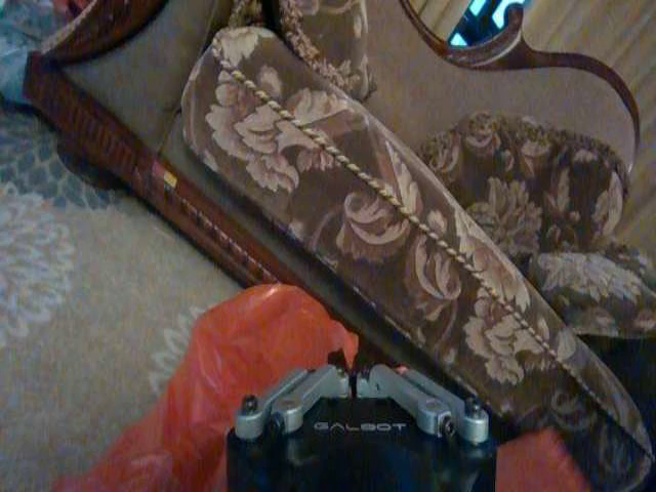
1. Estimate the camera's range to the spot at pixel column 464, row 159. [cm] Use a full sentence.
The spot at pixel column 464, row 159 is at a depth of 122.2 cm.
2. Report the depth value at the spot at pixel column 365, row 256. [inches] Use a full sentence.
Along the camera's viewing axis, the spot at pixel column 365, row 256 is 26.5 in out.
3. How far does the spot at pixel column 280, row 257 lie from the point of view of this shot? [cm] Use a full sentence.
From the viewpoint of this photo, the spot at pixel column 280, row 257 is 79.3 cm away.
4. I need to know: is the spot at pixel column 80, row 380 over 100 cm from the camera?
No
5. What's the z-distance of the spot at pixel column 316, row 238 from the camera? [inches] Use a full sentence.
The distance between the lens and the spot at pixel column 316, row 238 is 26.1 in.
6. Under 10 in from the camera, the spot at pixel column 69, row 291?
No
